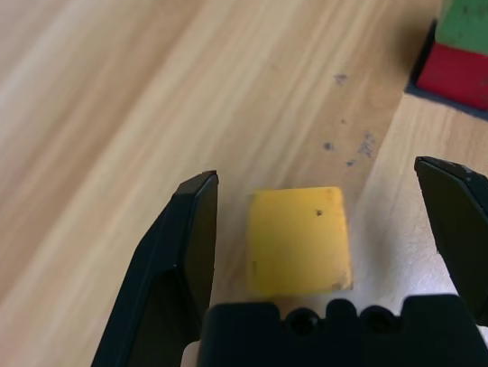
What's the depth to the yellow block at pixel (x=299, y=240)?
0.134 m.
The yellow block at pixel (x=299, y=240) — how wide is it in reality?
0.038 m.
